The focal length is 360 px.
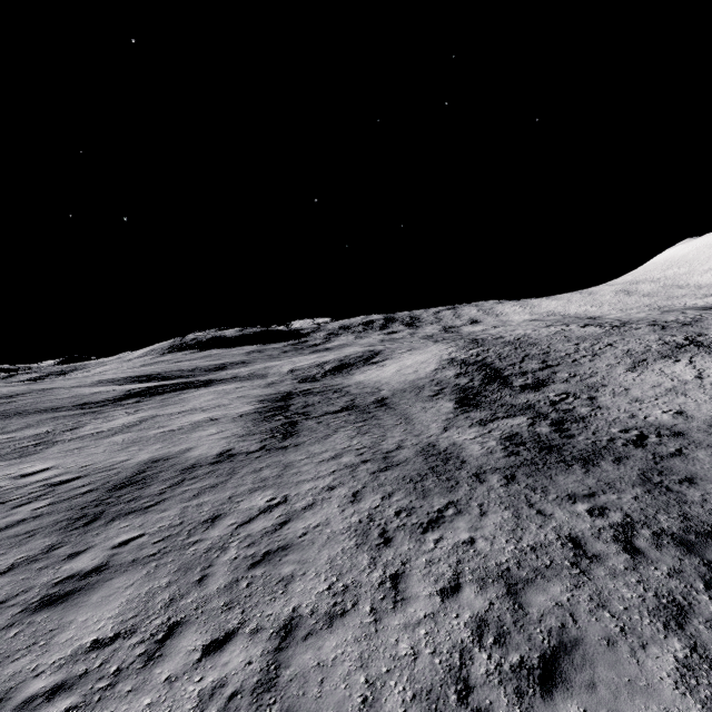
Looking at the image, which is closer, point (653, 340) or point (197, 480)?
point (197, 480)

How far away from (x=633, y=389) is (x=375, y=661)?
80.9 feet

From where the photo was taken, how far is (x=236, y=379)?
46.0 meters

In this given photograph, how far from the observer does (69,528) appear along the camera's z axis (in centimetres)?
1053

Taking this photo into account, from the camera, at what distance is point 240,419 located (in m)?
22.5

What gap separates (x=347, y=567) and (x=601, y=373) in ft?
91.9

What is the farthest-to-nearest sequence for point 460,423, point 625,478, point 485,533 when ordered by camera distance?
1. point 460,423
2. point 625,478
3. point 485,533

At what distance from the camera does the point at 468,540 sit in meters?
8.22

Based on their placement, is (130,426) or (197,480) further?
(130,426)

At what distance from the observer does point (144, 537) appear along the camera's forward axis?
9594 millimetres

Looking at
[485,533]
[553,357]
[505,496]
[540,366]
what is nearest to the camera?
[485,533]

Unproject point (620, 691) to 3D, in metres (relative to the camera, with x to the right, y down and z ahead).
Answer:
(3.44, 4.36, 4.63)

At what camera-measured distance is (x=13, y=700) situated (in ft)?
17.1

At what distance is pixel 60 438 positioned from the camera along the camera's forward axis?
22125 mm

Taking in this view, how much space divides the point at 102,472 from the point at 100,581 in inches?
361

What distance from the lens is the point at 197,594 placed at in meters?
7.18

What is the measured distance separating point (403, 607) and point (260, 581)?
3030 mm

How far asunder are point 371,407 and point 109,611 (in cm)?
1817

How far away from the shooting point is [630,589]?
636cm

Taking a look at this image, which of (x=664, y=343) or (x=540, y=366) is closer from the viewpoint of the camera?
(x=540, y=366)

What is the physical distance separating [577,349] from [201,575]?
128ft

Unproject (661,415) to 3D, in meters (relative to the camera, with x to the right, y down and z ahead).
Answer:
(15.05, 2.93, 17.55)

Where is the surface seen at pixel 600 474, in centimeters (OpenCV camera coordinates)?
(776, 376, 1131)
